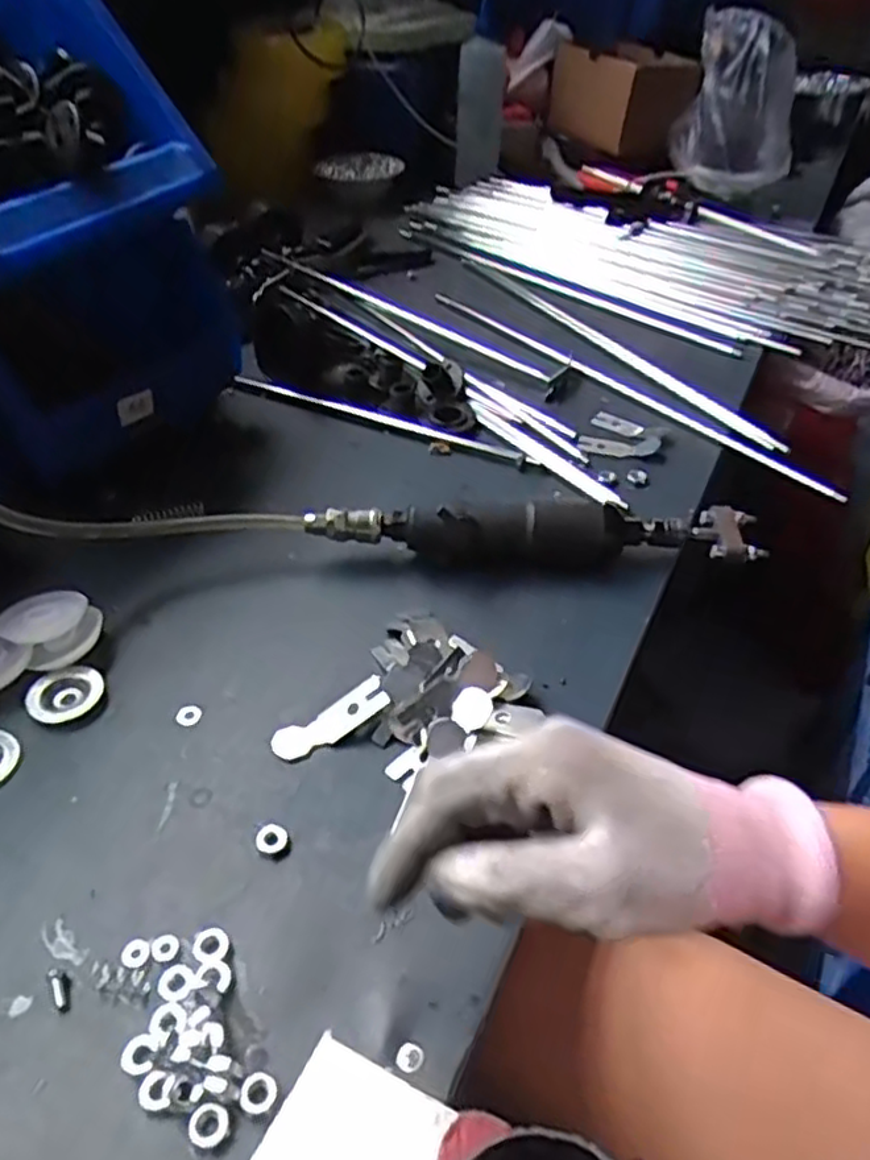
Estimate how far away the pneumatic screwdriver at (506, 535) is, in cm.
51.8
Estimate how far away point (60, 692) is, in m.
0.436
